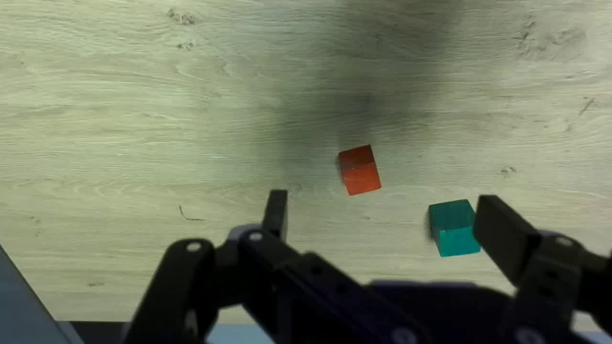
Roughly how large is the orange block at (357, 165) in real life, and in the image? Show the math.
True size ≈ 5.5 cm
Edges: (353, 149), (364, 192)
Size in pixels = √((364 - 353)² + (192 - 149)²) = 44 px
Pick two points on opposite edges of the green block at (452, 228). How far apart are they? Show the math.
True size ≈ 7.0 cm
Edges: (448, 201), (457, 255)
Size in pixels = √((457 - 448)² + (255 - 201)²) = 55 px
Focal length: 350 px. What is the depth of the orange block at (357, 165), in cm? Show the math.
Depth = focal length × true size / size in pixels = 350 × 5.5 / 44 = 43.8 cm
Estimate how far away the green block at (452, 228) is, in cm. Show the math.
Depth = focal length × true size / size in pixels = 350 × 7.0 / 55 = 44.5 cm
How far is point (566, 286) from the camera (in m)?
0.09
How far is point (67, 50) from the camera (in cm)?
35.7
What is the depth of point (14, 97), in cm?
38.7
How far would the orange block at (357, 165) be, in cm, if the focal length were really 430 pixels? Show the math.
Depth = focal length × true size / size in pixels = 430 × 5.5 / 44 = 53.8 cm
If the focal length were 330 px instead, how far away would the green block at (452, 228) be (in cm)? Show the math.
Depth = focal length × true size / size in pixels = 330 × 7.0 / 55 = 42.0 cm
